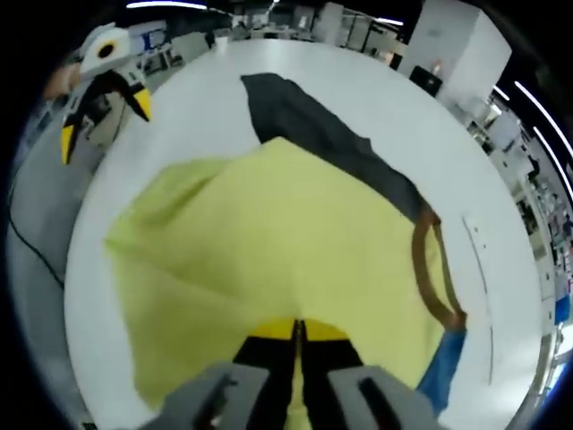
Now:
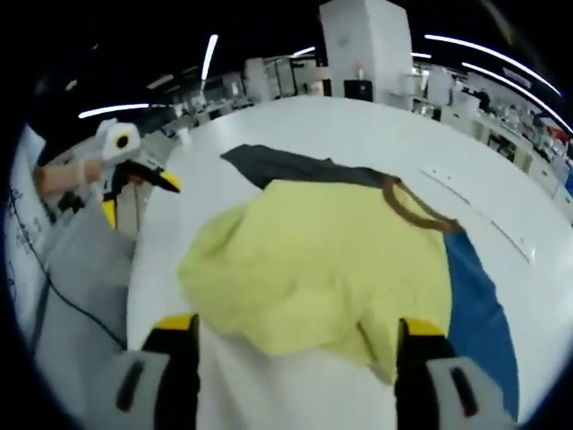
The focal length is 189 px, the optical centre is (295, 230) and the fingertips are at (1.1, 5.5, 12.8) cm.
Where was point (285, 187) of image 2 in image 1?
[290, 153]
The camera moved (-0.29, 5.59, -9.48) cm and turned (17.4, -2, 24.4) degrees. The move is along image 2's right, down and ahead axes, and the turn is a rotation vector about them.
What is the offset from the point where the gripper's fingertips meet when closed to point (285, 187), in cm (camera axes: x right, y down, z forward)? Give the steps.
Same point in image 1: (290, 153)
Lens distortion: small
Corrected for the turn = (290, 153) rotated by (-17.4, 2, -24.4) degrees = (279, 220)
Disparity in y = 220 - 187 = 33 px
Pixels from centre = 220 - 230 = -10 px
Depth = (focal length × move down - pixels from centre × move ahead) / disparity = (189 × 5.59 - (-10) × (-9.48)) / 33 = (1056.51 - 94.8) / 33 = 961.71 / 33 = 29.1 cm
Right of the camera = (x - centre x) × depth / focal length = (285 - 295) × 29.1 / 189 = -1.5 cm
Down from the camera = (y - centre y) × depth / focal length = (187 - 230) × 29.1 / 189 = -6.6 cm
Offset = (right, down, depth) - fingertips = (-1.5, -6.6, 29.1) - (1.1, 5.5, 12.8) = (-2.6, -12.1, 16.3) cm
Between the fingers? no
